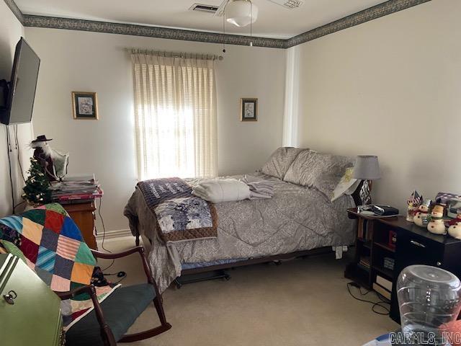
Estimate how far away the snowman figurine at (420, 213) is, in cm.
241.2
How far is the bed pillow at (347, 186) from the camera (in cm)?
319.1
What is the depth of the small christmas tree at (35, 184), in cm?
239.6
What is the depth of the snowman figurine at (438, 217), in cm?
225.8
